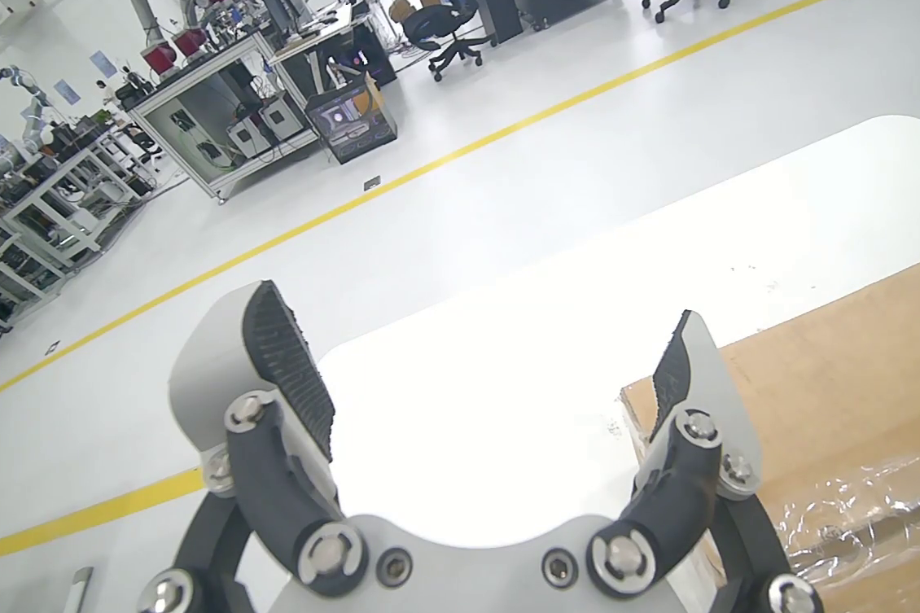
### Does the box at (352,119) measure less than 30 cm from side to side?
no

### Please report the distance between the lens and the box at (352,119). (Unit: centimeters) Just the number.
260.8

